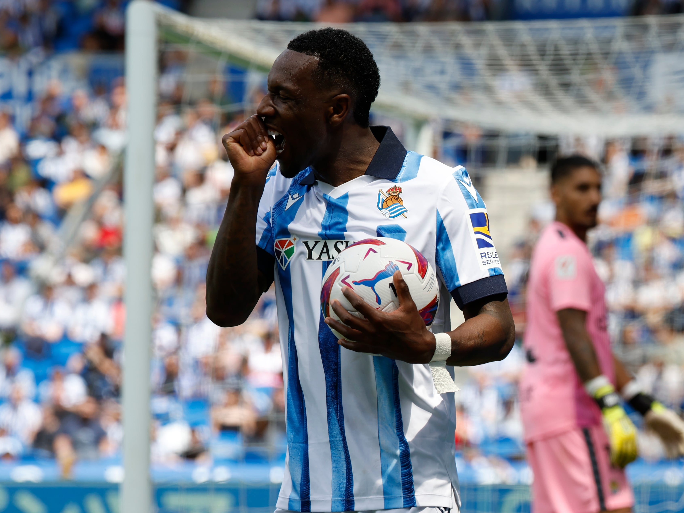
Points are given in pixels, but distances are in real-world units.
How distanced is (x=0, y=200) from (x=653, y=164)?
453 inches

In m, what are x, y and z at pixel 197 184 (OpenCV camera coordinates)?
(-1.21, -0.61, 14.72)

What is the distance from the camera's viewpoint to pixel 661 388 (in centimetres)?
1555

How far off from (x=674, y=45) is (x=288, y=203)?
926cm

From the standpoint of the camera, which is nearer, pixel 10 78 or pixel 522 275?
pixel 522 275

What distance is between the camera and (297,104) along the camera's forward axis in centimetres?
454

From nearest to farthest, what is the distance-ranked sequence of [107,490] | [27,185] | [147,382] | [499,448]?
[147,382] < [107,490] < [499,448] < [27,185]

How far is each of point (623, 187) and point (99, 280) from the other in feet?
23.4

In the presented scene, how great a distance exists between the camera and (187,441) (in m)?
14.0

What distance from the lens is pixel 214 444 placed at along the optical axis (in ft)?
44.0

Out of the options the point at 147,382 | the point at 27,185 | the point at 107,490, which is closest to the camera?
the point at 147,382

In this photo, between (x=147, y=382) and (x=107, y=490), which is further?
(x=107, y=490)

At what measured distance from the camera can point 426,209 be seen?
4617mm

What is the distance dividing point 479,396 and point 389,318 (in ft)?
39.0

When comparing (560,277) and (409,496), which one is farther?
(560,277)

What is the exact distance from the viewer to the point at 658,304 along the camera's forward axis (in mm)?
16155

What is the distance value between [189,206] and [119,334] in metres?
5.21

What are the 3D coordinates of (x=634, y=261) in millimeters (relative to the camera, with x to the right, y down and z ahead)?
(2884, 47, 17327)

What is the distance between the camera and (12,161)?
26345 mm

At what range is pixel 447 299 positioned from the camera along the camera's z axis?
4.83m

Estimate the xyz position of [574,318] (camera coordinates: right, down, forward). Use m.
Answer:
(1.11, 0.30, 8.37)

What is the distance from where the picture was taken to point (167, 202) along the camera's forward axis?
16.9 meters

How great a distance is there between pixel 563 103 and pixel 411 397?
10662 mm
